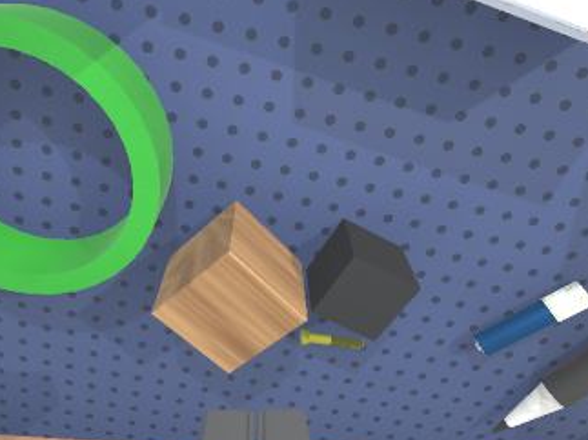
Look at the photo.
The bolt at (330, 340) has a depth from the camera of 20.6 cm.
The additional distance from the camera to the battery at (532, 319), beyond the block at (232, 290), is 4.7 cm.
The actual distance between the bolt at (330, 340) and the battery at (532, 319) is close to 7.9 cm.
